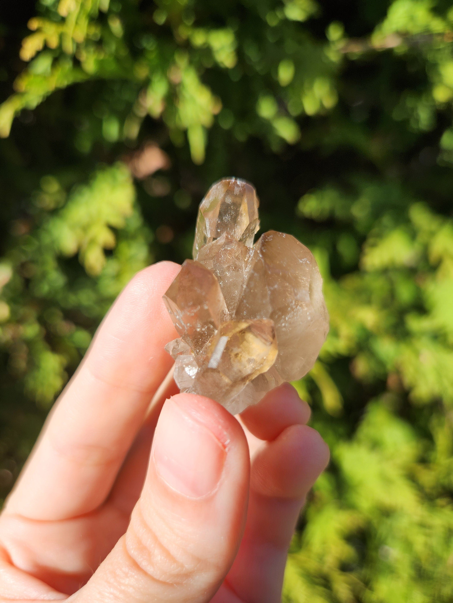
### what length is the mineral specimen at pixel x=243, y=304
4 cm

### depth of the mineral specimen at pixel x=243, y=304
13 cm

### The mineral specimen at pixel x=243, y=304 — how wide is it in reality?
3 cm

